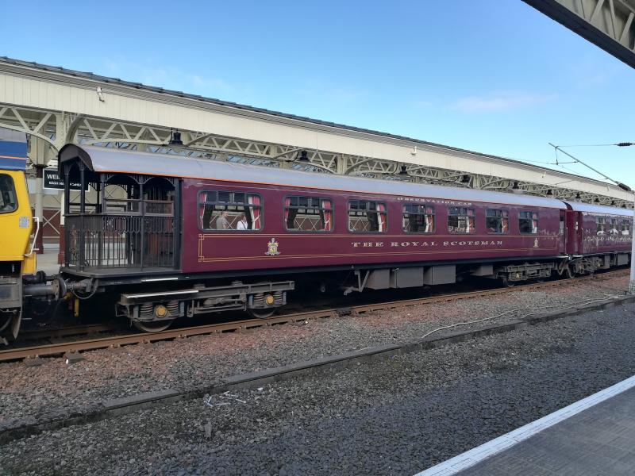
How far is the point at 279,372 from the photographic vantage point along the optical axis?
592cm

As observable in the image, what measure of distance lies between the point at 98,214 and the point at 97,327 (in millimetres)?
2231

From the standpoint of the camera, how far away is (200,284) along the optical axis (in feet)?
29.5

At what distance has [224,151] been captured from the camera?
1862cm

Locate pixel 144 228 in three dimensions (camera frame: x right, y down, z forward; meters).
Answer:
(-3.12, -0.17, 8.30)

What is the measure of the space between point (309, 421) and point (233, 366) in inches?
82.3

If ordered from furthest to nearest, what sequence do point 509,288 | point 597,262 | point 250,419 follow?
point 597,262 → point 509,288 → point 250,419

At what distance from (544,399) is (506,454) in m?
2.09

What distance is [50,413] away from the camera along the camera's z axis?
478cm

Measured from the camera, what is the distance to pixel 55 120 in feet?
53.4

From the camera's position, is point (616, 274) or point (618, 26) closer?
point (618, 26)

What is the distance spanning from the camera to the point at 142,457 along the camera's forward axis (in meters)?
4.02

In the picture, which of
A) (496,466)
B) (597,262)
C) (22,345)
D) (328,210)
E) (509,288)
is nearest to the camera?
(496,466)

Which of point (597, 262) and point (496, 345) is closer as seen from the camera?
point (496, 345)

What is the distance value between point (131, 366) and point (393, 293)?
9116 mm

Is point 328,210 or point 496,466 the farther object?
point 328,210

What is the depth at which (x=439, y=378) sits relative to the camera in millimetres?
6270

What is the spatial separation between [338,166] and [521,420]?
1841 centimetres

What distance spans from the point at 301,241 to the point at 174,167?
3.11 meters

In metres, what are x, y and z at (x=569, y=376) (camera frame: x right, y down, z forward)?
(3.54, 1.95, 6.44)

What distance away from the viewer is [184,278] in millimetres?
8477

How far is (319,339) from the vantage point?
27.2 ft

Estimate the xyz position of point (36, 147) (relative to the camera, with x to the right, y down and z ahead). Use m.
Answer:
(-10.31, -3.31, 16.84)
